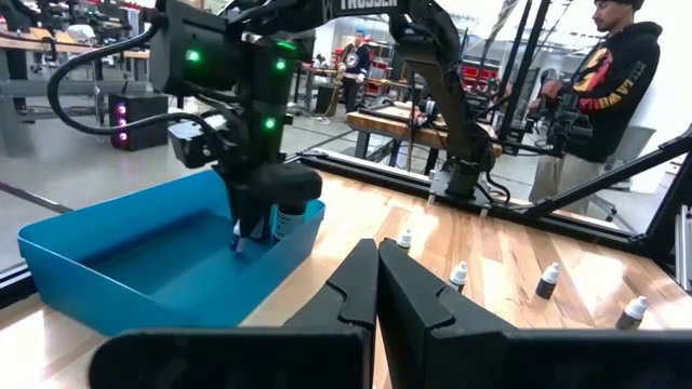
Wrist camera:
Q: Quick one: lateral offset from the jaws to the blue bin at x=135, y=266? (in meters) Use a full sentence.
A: Measured left/right from the fingertips, the blue bin at x=135, y=266 sits 0.238 meters left.
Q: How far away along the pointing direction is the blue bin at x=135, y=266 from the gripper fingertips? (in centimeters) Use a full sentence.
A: Looking down the gripper's axis, the fingertips are behind the blue bin at x=135, y=266 by 22.6 centimeters.
